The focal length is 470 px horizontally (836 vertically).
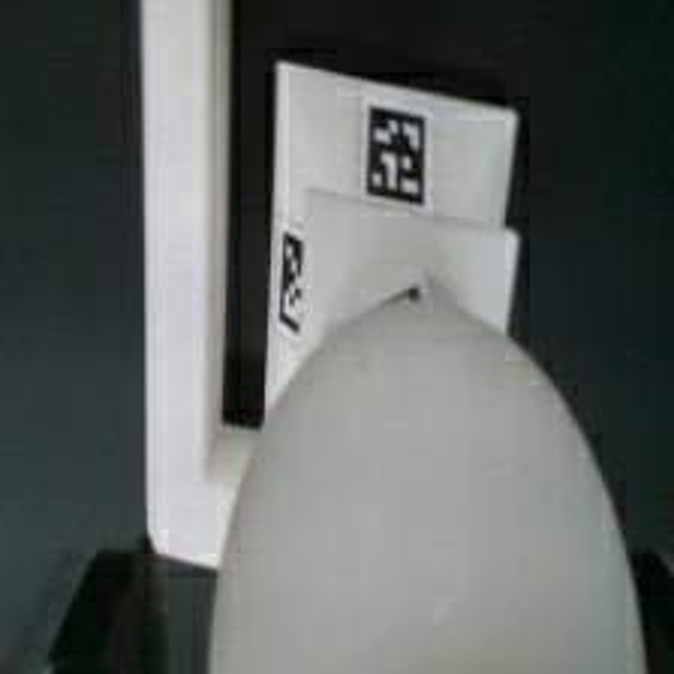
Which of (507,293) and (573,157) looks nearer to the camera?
(507,293)

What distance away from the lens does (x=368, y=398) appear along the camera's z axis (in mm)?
74

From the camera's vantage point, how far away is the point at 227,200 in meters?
0.18

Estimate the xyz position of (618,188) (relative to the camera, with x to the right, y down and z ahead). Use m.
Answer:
(0.106, -0.031, 0.183)

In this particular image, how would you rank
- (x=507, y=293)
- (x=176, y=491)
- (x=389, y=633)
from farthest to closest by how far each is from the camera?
(x=176, y=491)
(x=507, y=293)
(x=389, y=633)

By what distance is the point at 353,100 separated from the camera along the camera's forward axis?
0.554 ft

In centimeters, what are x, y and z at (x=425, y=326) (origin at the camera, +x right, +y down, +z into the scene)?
(1.4, 0.0, 7.8)

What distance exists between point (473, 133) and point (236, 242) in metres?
0.09

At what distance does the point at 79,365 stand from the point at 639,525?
242 millimetres

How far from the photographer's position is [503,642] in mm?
65

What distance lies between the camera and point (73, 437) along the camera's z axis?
20.2 cm

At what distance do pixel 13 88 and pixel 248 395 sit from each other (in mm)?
108

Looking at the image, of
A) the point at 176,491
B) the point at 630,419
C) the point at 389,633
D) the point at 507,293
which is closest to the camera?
the point at 389,633

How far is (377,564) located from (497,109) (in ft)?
0.44

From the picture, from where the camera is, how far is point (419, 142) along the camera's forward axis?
169 millimetres

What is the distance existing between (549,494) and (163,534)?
0.482ft

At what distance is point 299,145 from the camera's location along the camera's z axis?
17.0 cm

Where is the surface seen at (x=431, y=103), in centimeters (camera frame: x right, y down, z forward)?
(3.2, -4.6, 17.2)

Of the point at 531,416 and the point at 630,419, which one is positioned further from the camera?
the point at 630,419

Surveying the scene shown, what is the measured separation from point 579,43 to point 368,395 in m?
0.14

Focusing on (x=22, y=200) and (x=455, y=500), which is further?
(x=22, y=200)

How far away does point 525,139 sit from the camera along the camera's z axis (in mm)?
180

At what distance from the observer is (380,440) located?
0.07 m
